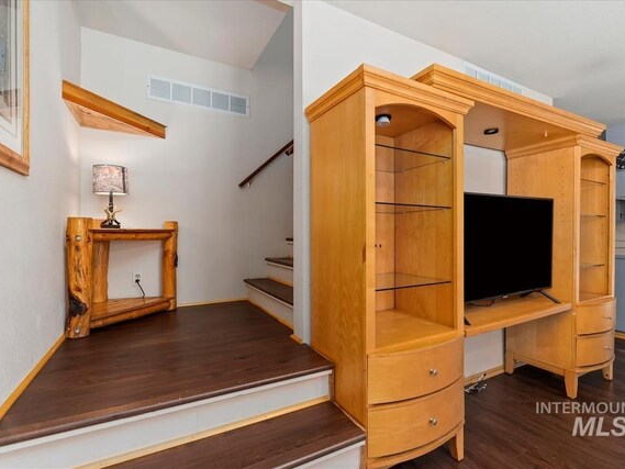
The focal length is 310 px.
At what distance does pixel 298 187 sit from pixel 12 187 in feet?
4.60

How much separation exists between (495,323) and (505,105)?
1.41 meters

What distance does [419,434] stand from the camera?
60.9 inches

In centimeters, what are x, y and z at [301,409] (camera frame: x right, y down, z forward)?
(-6, 94, 167)

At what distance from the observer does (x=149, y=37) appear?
9.65 feet

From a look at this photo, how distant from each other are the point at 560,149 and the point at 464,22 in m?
1.33

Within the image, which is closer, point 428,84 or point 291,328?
point 428,84

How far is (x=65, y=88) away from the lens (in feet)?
7.30

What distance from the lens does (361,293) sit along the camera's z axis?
1.50m

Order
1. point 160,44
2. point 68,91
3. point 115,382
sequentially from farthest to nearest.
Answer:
1. point 160,44
2. point 68,91
3. point 115,382

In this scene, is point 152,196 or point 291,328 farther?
point 152,196

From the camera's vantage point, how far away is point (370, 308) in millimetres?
1482

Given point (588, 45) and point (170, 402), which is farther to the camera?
point (588, 45)

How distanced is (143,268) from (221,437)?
2043 mm

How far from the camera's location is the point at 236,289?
3.40m

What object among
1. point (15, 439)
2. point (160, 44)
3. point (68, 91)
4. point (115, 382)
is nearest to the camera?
point (15, 439)

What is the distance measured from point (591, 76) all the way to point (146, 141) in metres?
4.24

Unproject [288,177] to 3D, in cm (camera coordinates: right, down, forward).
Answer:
(-28, -68, 370)

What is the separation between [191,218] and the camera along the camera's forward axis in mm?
3214

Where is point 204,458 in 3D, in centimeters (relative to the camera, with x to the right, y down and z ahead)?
(-45, 95, 133)

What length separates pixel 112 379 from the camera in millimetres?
1578

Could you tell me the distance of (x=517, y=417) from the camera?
84.8 inches

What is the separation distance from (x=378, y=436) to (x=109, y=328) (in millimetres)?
2072
